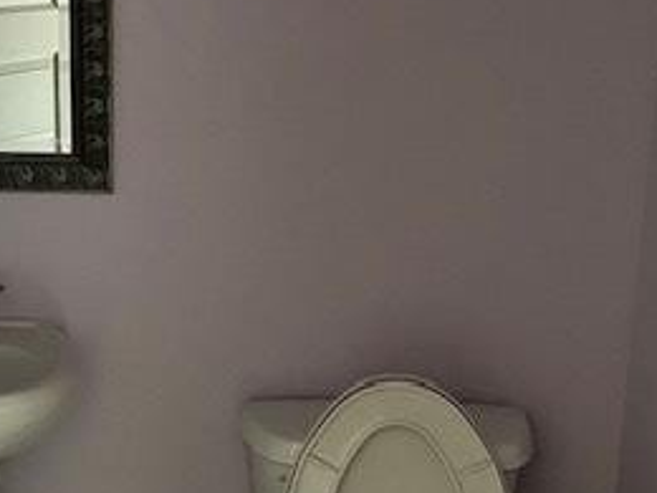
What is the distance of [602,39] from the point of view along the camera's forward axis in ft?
6.61

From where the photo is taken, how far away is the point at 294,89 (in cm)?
200

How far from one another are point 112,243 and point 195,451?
37 centimetres

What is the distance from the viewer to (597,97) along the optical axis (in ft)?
6.66

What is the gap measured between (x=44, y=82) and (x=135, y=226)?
0.88 feet

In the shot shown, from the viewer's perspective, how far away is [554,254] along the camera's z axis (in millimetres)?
2077

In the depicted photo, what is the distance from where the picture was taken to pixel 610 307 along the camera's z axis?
2102 millimetres

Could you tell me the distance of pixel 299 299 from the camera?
207 centimetres

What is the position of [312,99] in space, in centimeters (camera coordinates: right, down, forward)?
(-3, -23, 201)

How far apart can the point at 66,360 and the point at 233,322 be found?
301 millimetres

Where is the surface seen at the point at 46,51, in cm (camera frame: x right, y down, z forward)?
(-44, -30, 197)

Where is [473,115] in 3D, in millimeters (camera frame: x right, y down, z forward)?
(219, -201, 2028)

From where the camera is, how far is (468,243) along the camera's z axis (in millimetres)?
2070

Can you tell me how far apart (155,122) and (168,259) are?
0.72 ft

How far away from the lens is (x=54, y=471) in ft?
6.96

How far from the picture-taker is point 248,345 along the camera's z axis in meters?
2.08

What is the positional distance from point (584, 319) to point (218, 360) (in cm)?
58

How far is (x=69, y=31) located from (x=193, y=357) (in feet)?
1.83
